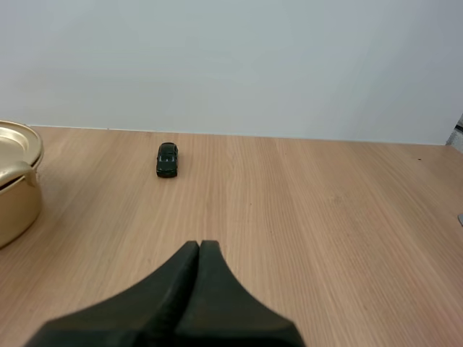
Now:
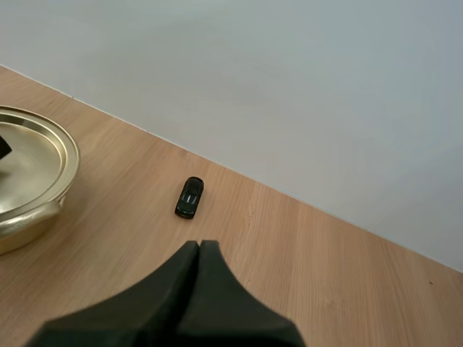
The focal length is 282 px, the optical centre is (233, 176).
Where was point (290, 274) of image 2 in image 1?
[287, 188]
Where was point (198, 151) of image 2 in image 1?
[163, 128]
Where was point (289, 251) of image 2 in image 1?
[279, 173]
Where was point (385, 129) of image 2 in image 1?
[315, 29]
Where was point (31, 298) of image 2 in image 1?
[37, 276]
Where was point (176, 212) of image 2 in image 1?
[158, 175]
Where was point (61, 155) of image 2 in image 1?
[22, 143]
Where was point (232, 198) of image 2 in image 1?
[209, 152]
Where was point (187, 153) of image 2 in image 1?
[152, 134]
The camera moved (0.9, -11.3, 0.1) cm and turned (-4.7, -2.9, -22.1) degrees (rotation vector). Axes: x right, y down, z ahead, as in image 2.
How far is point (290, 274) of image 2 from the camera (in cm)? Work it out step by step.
Same point in image 1: (287, 188)
Lens distortion: small
Without the rotation = (287, 188) rotated by (4.7, 2.9, 22.1) degrees = (297, 188)
Disparity in y = 188 - 274 = -86 px
Pixels from centre = 188 - 176 = 12 px
Depth = (focal length * move down - pixels from centre * move ahead) / disparity = (282 * (-11.3) - 12 * 0.1) / (-86) = (-3186.6 - 1.2) / (-86) = -3187.8 / (-86) = 37.1 cm
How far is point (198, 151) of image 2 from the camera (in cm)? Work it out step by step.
Same point in image 1: (163, 128)
Lens distortion: small
Without the rotation = (163, 128) rotated by (4.7, 2.9, 22.1) degrees = (204, 84)
Disparity in y = 84 - 151 = -67 px
Pixels from centre = 84 - 176 = -92 px
Depth = (focal length * move down - pixels from centre * move ahead) / disparity = (282 * (-11.3) - (-92) * 0.1) / (-67) = (-3186.6 - (-9.2)) / (-67) = -3177.4 / (-67) = 47.4 cm
